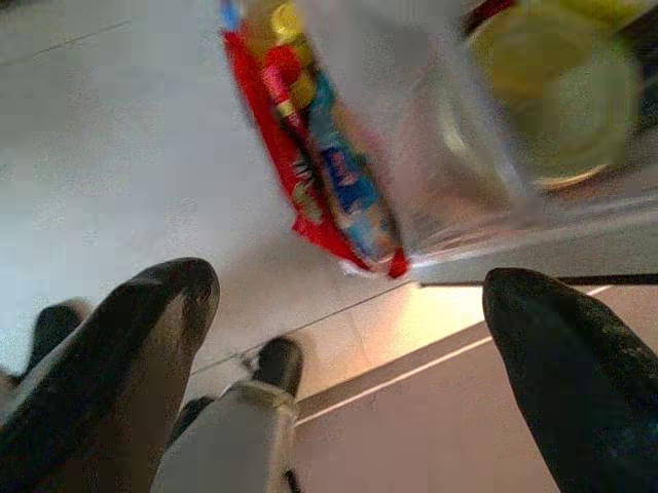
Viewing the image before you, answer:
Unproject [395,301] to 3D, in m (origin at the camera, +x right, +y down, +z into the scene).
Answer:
(0.103, 0.093, 0.651)

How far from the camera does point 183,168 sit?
25.68 inches

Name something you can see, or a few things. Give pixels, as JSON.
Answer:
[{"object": "round yellow lid", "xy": [555, 92]}, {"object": "red snack pack", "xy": [301, 195]}]

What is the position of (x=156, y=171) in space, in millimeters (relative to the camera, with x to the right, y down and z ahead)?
(-271, -111, 652)

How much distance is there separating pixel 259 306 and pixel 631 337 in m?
0.612

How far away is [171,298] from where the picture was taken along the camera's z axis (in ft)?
0.245

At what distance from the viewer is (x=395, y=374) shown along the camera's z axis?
0.652 m

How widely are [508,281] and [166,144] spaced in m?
0.655

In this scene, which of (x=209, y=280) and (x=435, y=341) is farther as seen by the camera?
(x=435, y=341)

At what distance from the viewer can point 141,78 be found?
0.653 meters

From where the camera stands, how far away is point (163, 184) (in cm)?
65.2

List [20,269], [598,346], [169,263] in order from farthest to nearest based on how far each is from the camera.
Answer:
[20,269], [169,263], [598,346]

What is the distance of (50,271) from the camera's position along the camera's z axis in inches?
25.29

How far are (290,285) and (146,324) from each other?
59.0 centimetres

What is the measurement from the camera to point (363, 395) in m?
0.651

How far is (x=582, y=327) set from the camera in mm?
68

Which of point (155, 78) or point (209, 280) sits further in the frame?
point (155, 78)

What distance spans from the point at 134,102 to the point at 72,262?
10.59 inches
